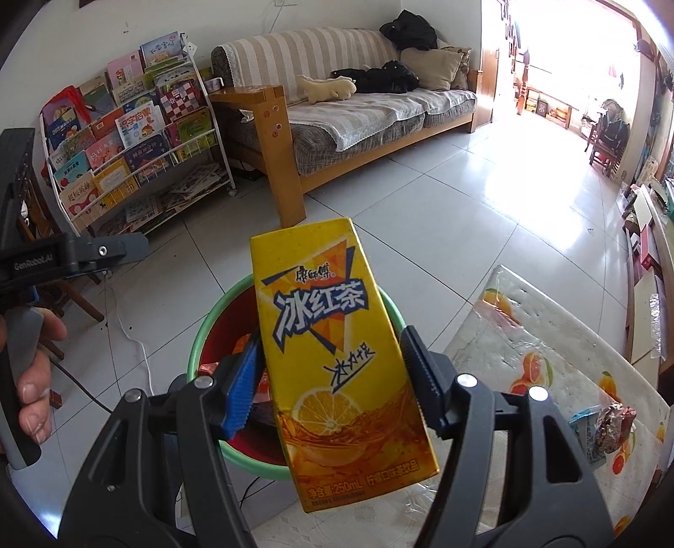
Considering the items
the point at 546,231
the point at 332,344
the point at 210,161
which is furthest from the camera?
the point at 210,161

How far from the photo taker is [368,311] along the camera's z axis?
0.102 m

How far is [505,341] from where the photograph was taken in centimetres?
25.5

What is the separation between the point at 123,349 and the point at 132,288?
32.8 cm

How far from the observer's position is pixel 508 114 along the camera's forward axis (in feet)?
7.830

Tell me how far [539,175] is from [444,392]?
6.713ft

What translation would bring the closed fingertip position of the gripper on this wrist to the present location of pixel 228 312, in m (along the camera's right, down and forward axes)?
(-0.135, 0.024, 0.172)

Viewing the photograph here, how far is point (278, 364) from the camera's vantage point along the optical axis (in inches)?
3.60

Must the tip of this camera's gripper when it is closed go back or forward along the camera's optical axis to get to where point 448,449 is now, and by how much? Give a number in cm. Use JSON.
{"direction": "forward", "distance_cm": 5.8}

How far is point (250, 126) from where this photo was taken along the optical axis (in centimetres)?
106.2

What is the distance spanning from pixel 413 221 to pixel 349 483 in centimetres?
109.5

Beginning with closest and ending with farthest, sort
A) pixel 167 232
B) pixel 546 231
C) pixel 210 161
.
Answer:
pixel 546 231
pixel 167 232
pixel 210 161

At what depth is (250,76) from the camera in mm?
1018

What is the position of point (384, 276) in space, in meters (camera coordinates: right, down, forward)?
(0.172, 0.044, 0.893)

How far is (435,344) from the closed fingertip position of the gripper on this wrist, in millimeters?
684

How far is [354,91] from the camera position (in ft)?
3.935

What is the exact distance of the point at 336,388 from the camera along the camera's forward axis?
88 millimetres

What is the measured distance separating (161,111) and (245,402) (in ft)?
4.476

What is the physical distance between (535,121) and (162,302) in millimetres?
4403

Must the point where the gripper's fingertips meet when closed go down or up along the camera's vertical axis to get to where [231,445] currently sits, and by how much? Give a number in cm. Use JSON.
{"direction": "down", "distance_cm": 13.0}

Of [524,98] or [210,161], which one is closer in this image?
[210,161]

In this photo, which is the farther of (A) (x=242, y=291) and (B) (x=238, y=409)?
(A) (x=242, y=291)

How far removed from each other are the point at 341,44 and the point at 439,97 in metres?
0.710

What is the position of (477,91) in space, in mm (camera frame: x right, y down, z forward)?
(1164, -1419, 1541)

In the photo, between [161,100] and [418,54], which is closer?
[161,100]

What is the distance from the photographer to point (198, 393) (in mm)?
65

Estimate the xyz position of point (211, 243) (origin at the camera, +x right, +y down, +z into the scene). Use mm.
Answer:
(-563, -96, 1085)
